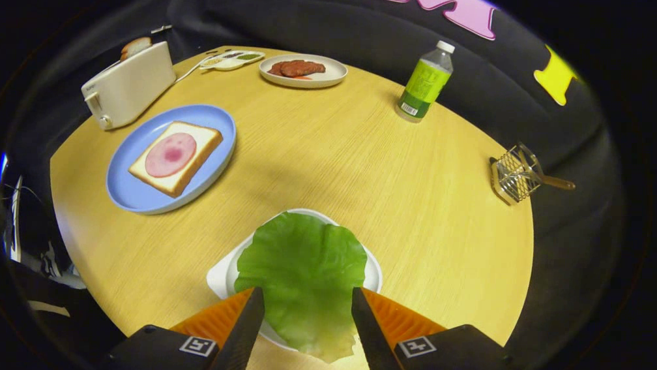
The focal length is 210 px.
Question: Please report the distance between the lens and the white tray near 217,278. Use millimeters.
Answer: 169

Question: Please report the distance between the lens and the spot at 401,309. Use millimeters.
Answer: 101

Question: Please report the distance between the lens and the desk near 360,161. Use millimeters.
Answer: 298

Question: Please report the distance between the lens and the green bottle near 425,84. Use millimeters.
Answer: 314

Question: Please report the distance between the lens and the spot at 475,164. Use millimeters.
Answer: 352

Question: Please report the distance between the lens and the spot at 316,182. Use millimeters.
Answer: 264

